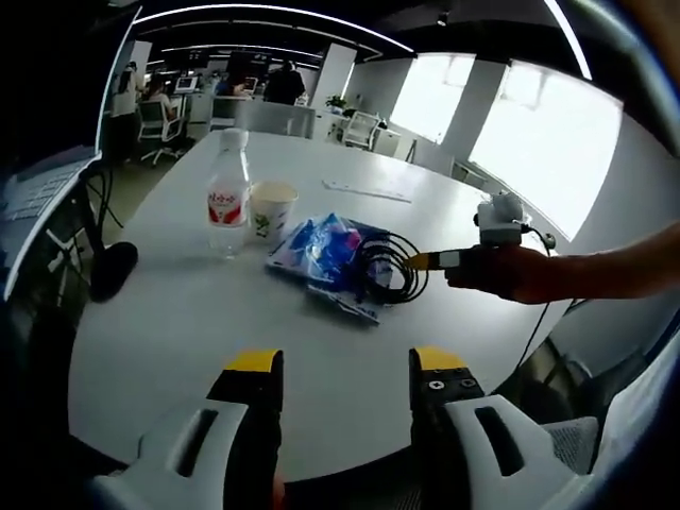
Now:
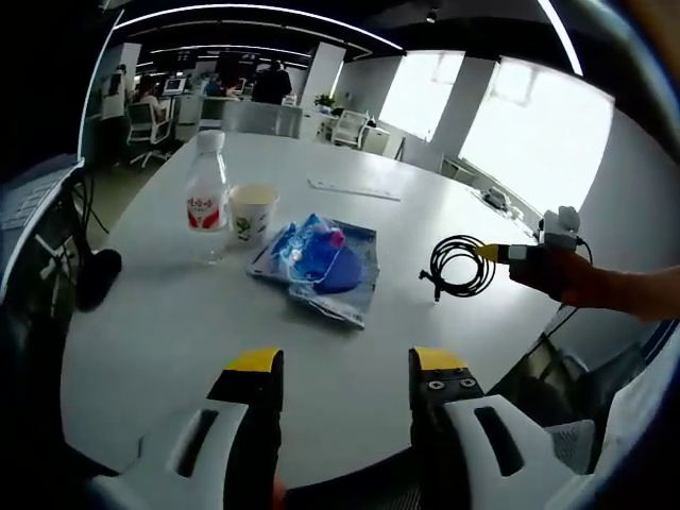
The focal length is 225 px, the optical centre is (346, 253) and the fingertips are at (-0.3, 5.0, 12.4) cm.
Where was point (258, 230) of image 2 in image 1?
[277, 226]
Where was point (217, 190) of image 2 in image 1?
[239, 187]
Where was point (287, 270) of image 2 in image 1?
[308, 265]
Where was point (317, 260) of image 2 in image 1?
[335, 259]
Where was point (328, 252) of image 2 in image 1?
[346, 251]
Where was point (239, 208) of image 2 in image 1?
[259, 205]
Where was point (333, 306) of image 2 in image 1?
[349, 302]
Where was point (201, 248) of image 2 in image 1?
[220, 242]
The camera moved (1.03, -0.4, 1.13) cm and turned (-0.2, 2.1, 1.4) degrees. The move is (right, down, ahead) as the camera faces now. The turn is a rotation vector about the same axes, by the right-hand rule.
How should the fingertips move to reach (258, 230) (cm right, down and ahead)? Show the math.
Match in image 1: (277, 226)
Lens distortion: small
Corrected for the turn = (277, 226) rotated by (0.2, -2.1, -1.4) degrees = (267, 227)
Parallax in x = 267 - 258 = 9 px, too small to triangulate
Estimated depth ≈ 30.6 cm
Right of the camera ≈ -12.7 cm
Down from the camera ≈ -3.4 cm
Offset = (right, down, depth) - fingertips = (-12.7, -3.4, 30.6) - (-0.3, 5.0, 12.4) = (-12.4, -8.4, 18.2) cm
Between the fingers? no
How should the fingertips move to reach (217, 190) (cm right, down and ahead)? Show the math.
Match in image 1: (239, 187)
Lens distortion: too large to triangulate
Estimated depth ≈ 21.2 cm
Right of the camera ≈ -14.3 cm
Down from the camera ≈ -6.9 cm
Offset = (right, down, depth) - fingertips = (-14.3, -6.9, 21.2) - (-0.3, 5.0, 12.4) = (-14.0, -11.9, 8.8) cm
Between the fingers? no
